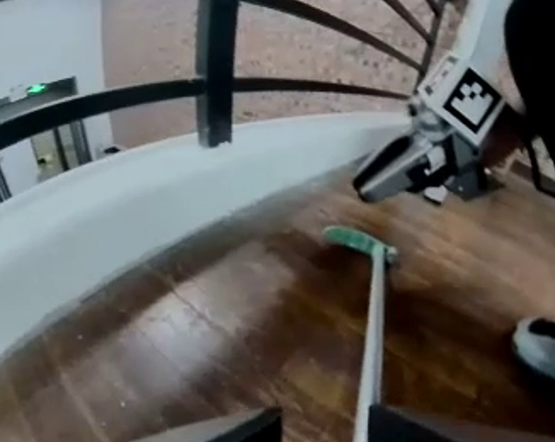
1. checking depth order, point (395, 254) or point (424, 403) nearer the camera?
Point (424, 403).
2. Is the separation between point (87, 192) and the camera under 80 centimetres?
Yes.
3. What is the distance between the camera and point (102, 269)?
33.9 centimetres.
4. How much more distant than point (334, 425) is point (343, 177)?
54.1 centimetres.
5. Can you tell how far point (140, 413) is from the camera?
19.2 centimetres.
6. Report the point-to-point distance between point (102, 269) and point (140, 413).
21.9 centimetres.
